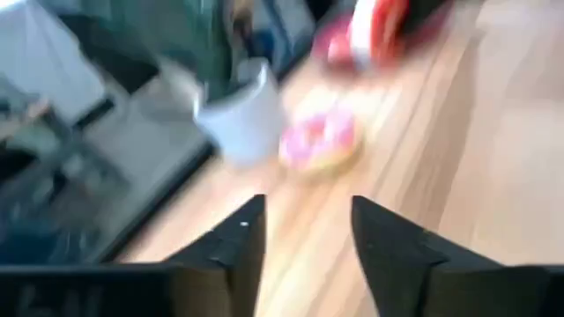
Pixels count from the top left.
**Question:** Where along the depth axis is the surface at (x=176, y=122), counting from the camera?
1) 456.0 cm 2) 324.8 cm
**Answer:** 2

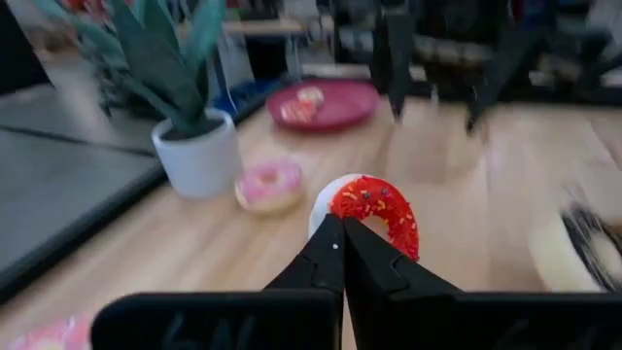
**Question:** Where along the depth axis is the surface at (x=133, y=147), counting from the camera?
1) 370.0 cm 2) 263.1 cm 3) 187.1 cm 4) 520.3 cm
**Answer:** 2

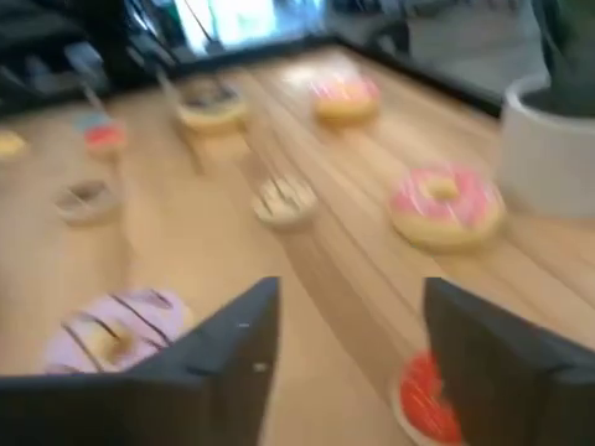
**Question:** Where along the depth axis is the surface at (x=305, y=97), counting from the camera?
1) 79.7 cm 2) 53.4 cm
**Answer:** 2

